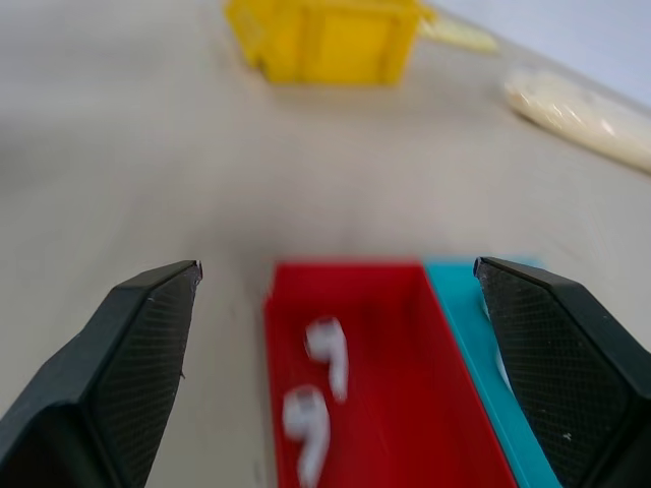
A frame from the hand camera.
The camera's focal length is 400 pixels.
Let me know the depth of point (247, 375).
18.6 cm.
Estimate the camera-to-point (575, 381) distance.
Estimated at 6.6 cm.
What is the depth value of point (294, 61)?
Approximately 36.6 cm.
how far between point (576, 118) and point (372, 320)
I get 36.9 cm.
